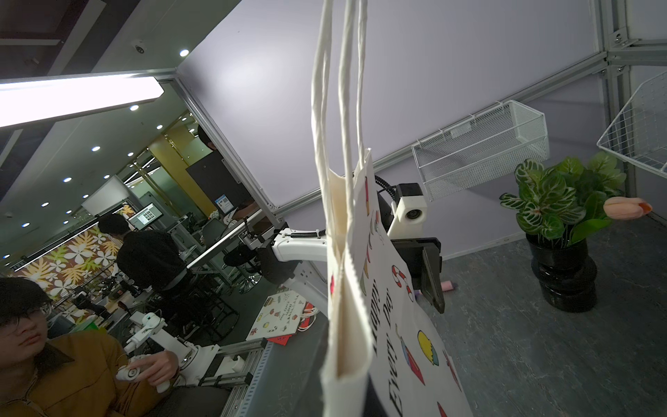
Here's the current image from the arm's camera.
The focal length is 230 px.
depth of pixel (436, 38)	57 cm
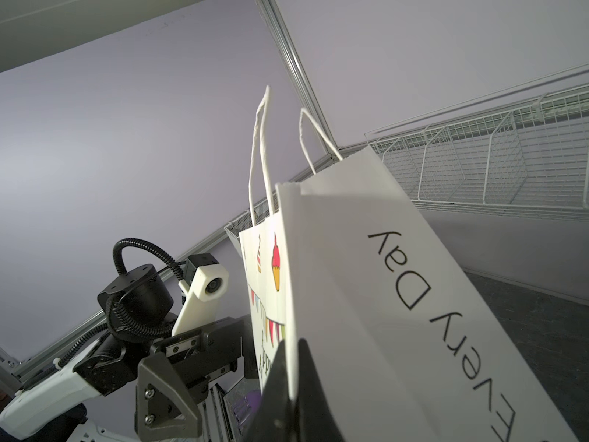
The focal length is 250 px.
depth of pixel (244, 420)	64 cm
